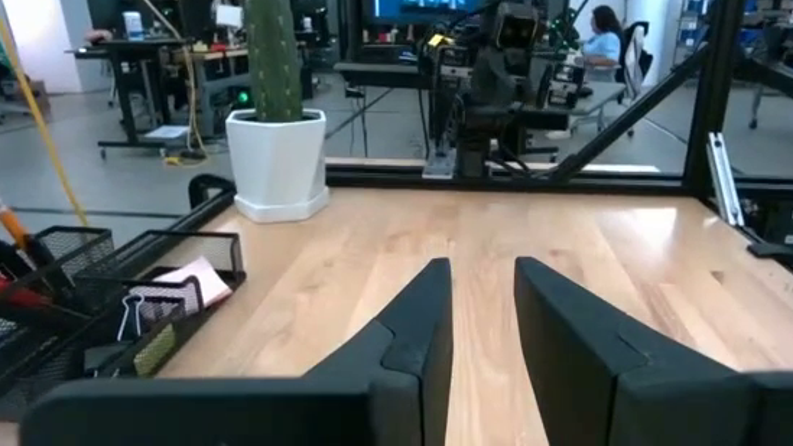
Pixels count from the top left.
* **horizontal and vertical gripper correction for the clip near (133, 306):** Left by 269 millimeters, down by 172 millimeters
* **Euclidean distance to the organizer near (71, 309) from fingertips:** 400 millimeters
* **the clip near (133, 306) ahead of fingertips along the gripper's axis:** 240 millimeters
